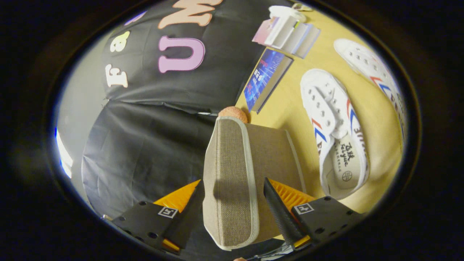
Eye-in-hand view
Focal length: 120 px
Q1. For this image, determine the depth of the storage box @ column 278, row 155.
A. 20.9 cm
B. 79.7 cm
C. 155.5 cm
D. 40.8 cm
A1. A

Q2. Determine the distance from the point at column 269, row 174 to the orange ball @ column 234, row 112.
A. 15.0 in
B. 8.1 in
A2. A

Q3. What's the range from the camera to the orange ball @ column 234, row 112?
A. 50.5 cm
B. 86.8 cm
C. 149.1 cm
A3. A

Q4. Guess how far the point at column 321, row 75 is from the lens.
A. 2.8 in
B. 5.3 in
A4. B

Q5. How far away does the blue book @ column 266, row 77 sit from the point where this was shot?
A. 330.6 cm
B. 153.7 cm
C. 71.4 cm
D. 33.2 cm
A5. D

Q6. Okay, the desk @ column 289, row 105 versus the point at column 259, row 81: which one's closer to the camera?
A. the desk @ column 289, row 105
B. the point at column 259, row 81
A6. A

